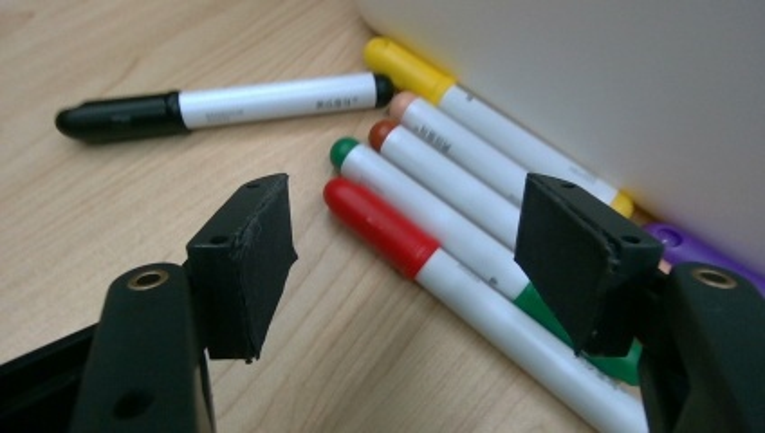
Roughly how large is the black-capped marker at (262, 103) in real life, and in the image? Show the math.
Real size ≈ 13.3 cm
Endpoints: (56, 126), (392, 90)
Apparent size = sqrt((392 - 56)^2 + (126 - 90)^2) = 338 px
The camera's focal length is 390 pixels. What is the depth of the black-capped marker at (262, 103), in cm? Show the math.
Depth = focal length * real size / apparent size = 390 * 13.3 / 338 = 15.3 cm
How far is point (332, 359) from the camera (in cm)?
12.9
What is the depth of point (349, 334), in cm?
13.3
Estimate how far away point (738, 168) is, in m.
0.118
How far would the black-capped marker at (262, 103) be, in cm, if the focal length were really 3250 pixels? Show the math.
Depth = focal length * real size / apparent size = 3250 * 13.3 / 338 = 127.9 cm
